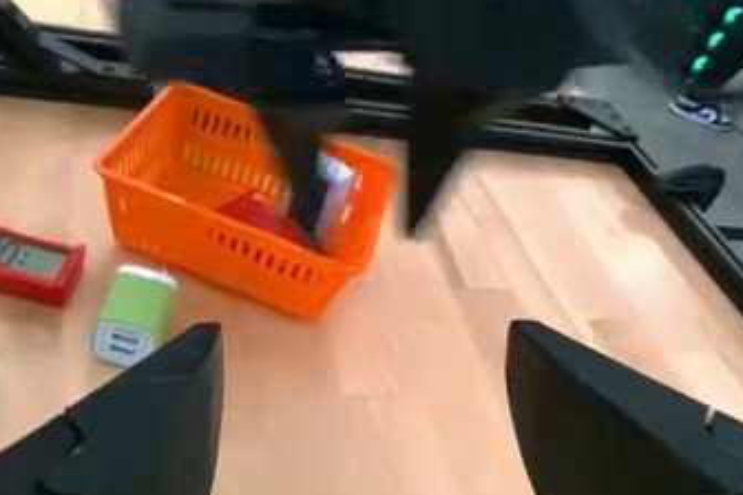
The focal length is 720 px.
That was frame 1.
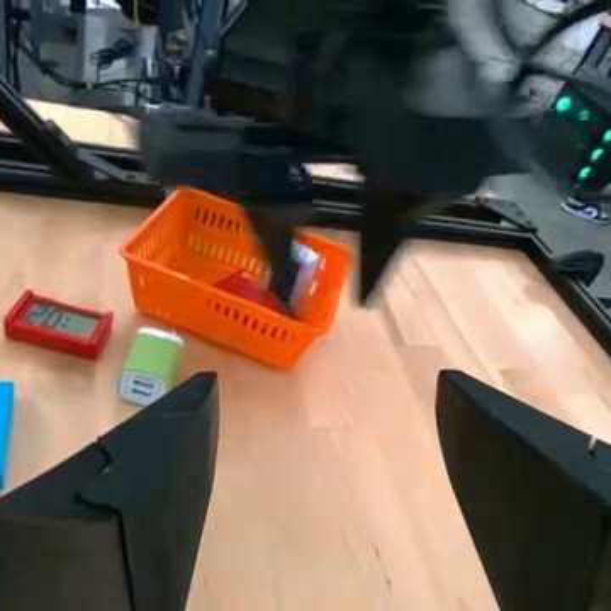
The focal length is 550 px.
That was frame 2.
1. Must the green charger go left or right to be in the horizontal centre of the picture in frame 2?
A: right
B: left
A
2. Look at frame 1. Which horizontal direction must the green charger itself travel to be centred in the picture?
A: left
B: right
B
